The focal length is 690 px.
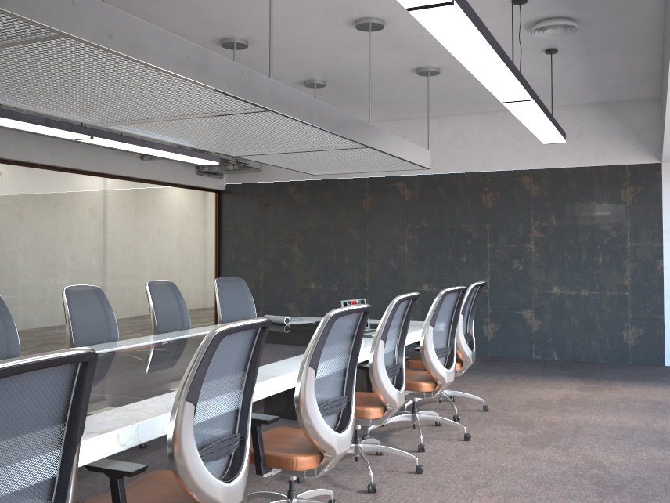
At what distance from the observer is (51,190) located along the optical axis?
828 centimetres

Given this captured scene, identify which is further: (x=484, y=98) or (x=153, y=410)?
(x=484, y=98)

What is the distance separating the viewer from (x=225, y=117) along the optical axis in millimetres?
4633

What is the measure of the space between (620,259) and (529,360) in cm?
175

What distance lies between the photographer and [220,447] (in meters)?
2.68

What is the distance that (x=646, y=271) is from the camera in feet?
28.3

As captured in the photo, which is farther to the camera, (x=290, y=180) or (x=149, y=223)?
(x=290, y=180)

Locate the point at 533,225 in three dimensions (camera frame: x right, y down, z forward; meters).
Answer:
(2.67, -0.35, 9.23)

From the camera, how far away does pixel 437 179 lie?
980 centimetres

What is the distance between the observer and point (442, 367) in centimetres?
510

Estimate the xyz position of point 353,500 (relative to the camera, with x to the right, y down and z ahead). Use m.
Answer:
(0.11, 1.42, 4.01)

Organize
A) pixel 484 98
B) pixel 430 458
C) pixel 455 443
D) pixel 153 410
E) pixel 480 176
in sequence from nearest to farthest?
pixel 153 410
pixel 430 458
pixel 455 443
pixel 484 98
pixel 480 176

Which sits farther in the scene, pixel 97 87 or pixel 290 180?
pixel 290 180

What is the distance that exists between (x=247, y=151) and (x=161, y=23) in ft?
4.20

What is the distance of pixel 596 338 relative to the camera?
8.90 meters

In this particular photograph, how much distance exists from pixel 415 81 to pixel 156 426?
19.1ft

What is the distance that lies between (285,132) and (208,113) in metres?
0.85

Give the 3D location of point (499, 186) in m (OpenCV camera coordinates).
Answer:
(2.26, -0.89, 9.43)

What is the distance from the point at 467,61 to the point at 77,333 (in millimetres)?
3528

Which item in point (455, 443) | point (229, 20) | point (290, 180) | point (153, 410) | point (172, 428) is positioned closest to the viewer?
point (172, 428)

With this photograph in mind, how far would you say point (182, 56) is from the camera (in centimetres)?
348

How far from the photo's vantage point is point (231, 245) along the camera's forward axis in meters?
11.3

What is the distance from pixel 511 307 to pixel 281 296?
3563 millimetres
